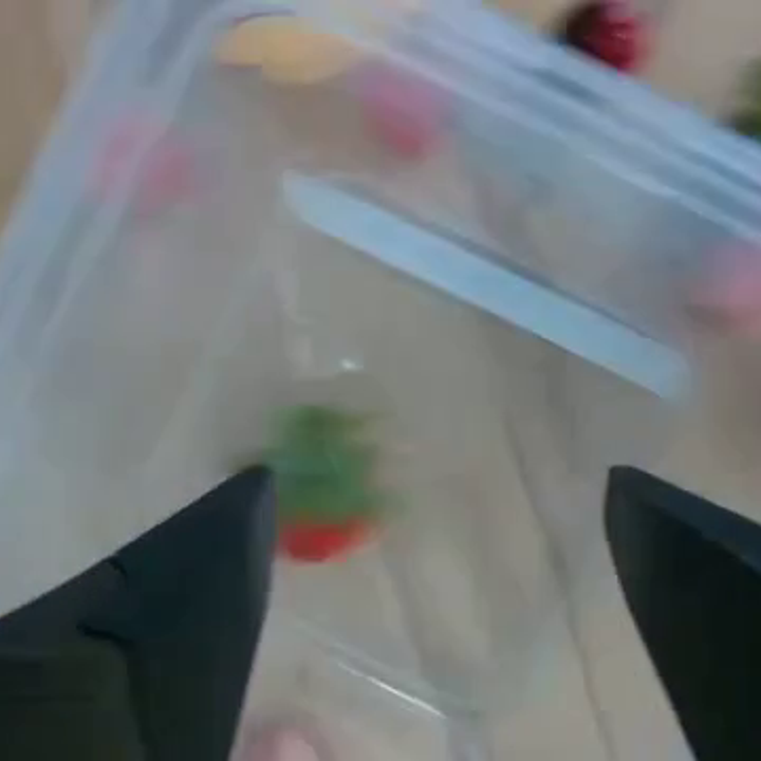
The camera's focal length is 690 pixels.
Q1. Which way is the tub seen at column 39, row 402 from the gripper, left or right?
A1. Left.

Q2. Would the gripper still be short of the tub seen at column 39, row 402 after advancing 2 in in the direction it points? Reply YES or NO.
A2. YES.

